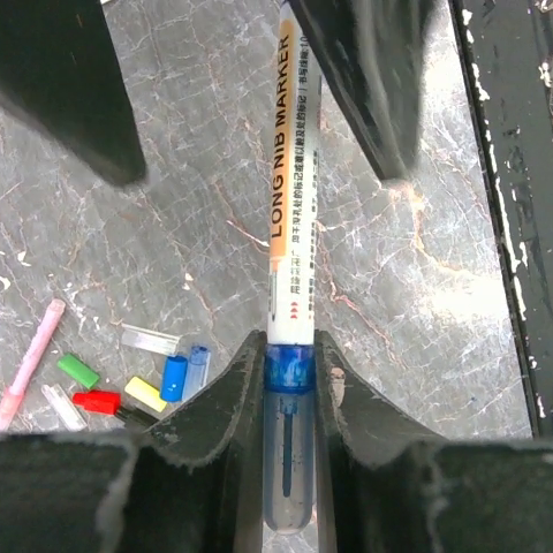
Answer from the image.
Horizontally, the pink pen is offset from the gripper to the left.
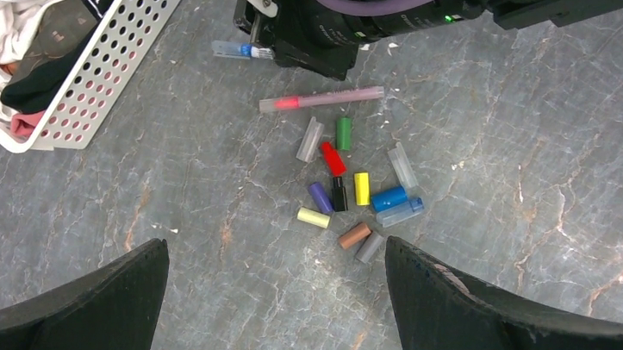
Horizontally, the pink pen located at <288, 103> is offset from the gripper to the right.
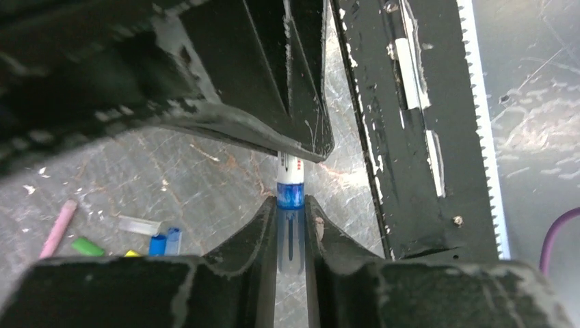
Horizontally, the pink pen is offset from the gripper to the left.
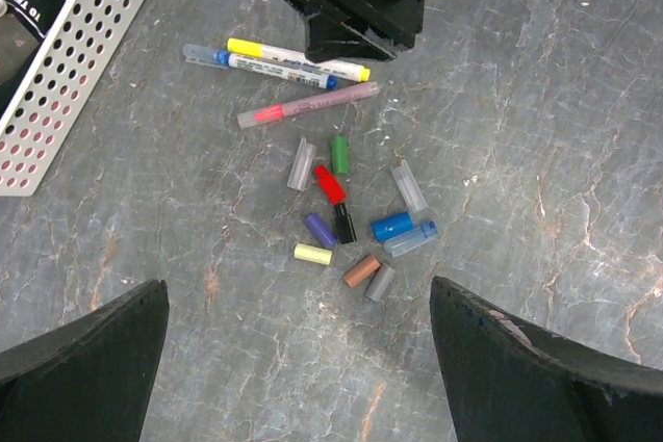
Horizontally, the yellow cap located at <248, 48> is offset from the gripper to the left.
